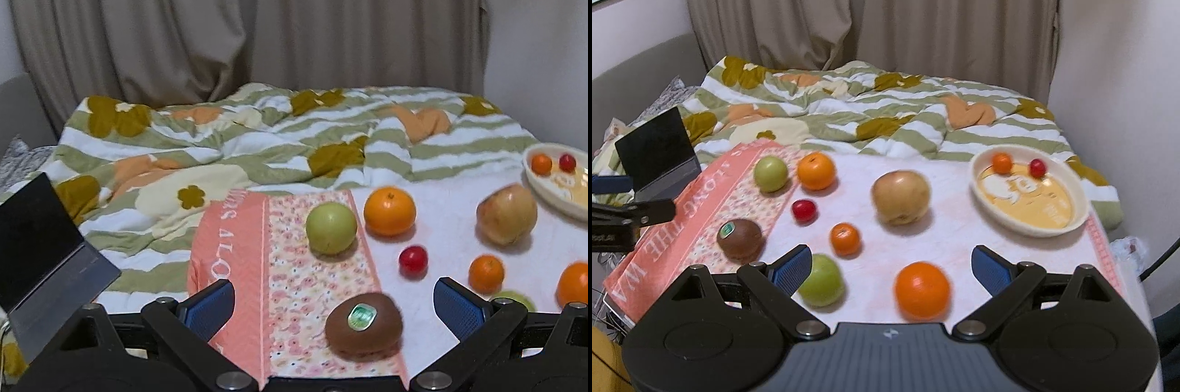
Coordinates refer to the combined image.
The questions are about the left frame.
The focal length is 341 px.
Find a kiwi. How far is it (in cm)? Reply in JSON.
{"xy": [364, 325], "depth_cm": 24.7}
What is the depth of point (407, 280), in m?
0.330
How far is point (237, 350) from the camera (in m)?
0.267
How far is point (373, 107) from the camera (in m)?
1.158
